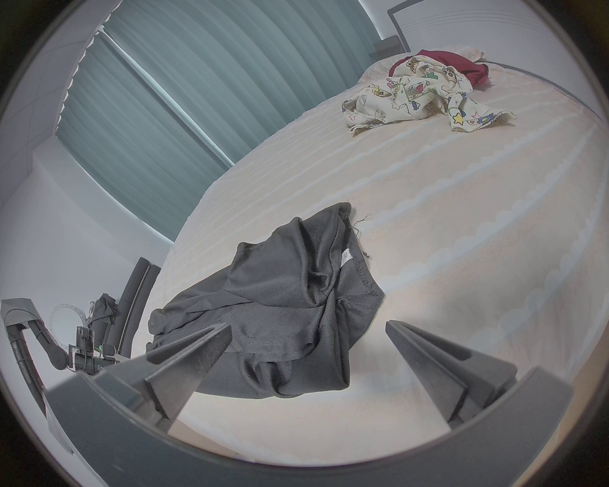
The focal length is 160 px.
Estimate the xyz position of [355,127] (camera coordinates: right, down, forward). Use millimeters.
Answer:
(119, -275, 330)

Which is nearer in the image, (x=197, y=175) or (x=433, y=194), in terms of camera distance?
(x=433, y=194)

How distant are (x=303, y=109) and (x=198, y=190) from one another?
55.25 inches

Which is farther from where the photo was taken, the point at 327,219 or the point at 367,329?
the point at 327,219

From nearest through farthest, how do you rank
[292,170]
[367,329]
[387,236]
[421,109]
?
[367,329] → [387,236] → [421,109] → [292,170]

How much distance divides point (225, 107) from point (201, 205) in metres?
0.907

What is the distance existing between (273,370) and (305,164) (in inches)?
16.12

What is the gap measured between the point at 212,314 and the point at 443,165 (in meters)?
0.402

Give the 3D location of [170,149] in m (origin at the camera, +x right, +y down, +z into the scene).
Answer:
(-1.360, -0.956, 1.228)

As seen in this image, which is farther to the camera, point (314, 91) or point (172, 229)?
point (172, 229)

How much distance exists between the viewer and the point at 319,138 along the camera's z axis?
0.460m

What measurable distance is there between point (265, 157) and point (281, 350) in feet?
2.483

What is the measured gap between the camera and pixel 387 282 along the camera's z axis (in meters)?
0.140

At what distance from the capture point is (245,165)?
870 mm

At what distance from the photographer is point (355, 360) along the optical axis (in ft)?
0.376

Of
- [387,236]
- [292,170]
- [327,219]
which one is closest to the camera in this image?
[387,236]

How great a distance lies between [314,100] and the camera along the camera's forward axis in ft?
3.731

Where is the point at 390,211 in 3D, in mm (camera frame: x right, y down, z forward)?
(102, -38, 181)

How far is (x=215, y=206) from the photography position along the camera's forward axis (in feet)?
2.230

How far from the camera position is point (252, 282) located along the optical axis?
0.216 m

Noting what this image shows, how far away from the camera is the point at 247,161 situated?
93.3 cm

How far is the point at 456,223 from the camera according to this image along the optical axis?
0.417ft

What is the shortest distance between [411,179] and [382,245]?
10.7 centimetres
